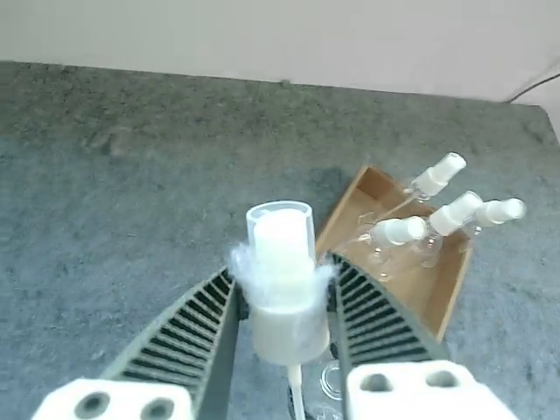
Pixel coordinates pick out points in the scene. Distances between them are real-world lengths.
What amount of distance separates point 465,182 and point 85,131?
0.476m

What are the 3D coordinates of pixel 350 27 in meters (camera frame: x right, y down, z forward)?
(0.082, -0.211, 0.462)

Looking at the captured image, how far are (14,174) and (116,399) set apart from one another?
387 millimetres

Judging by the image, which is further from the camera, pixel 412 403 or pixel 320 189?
pixel 320 189

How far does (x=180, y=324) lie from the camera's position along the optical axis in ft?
0.324

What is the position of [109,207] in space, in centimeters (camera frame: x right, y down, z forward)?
(-16.8, -0.1, 39.0)

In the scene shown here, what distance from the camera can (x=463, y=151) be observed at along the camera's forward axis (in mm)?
569

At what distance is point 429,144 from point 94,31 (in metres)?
0.439

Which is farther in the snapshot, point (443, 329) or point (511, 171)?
point (511, 171)

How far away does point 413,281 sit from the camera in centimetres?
44.6

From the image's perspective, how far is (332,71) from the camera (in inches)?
20.42

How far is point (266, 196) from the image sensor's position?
44.5 centimetres

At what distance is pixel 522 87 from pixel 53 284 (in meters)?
0.672

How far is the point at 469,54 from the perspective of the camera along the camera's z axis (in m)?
0.529

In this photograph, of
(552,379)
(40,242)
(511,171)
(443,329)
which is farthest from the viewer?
(511,171)

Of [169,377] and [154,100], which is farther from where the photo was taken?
[154,100]

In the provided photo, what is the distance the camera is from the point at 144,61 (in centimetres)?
46.5

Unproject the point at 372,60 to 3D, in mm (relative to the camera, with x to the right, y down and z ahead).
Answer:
(119, -191, 513)

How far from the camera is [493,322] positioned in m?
0.449

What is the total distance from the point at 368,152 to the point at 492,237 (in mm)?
191

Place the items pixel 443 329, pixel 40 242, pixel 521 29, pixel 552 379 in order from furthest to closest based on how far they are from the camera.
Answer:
pixel 521 29 > pixel 552 379 > pixel 443 329 > pixel 40 242

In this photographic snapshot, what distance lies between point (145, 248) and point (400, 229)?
236 millimetres

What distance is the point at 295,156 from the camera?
0.482m
